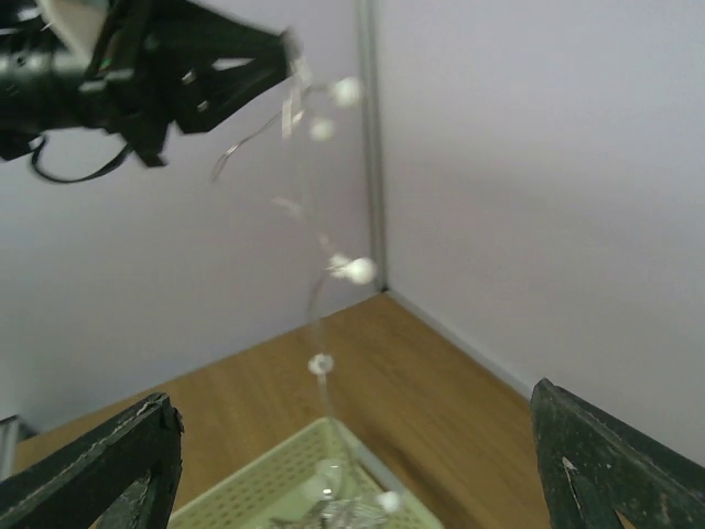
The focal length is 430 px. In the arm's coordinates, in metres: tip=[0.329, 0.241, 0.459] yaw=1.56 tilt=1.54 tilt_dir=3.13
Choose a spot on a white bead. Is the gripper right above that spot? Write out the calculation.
White bead: at (390, 500)
Where the gripper would land: below the picture
Gap right in the picture ≈ 0.017 m
Gap up in the picture ≈ 0.222 m
Picture right, in the arm's axes = (cos(yaw), sin(yaw)) = (cos(1.56), sin(1.56)) = (0.011, 1.000)
Picture up, in the arm's axes = (-sin(yaw), cos(yaw)) = (-1.000, 0.011)
Move = gap right × picture right + gap up × picture up = 0.017 × (0.011, 1.000) + 0.222 × (-1.000, 0.011) = (-0.222, 0.019) m
Target = tip + move = (0.329, 0.241) + (-0.222, 0.019) = (0.107, 0.260) m
Distance to move = √((-0.222)² + 0.019²) = 0.223 m
Lined up (within 0.02 m)? 0.223 ≥ 0.02, so no
